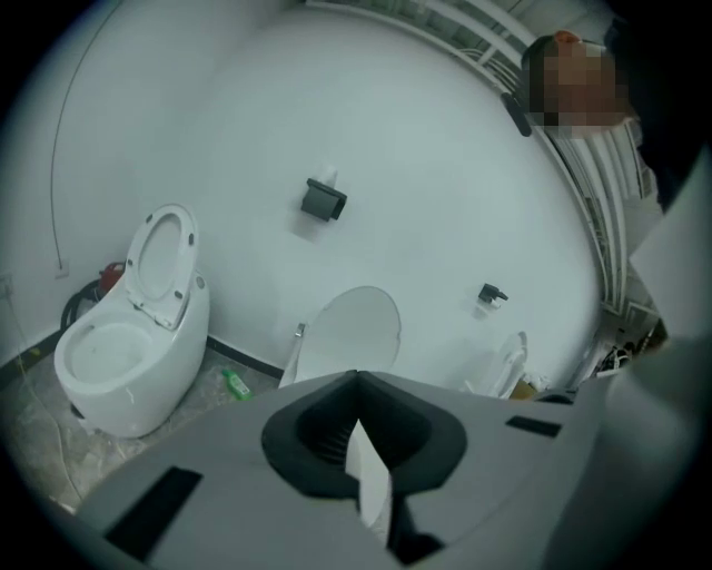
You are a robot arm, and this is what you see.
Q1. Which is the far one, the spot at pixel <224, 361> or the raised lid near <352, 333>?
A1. spot at pixel <224, 361>

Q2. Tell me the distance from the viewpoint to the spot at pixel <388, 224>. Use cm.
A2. 80.1

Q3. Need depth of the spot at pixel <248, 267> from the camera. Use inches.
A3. 31.2

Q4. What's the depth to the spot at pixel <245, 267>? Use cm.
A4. 79.0

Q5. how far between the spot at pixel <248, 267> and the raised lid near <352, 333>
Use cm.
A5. 63.5

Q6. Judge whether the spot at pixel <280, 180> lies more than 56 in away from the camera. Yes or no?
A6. no

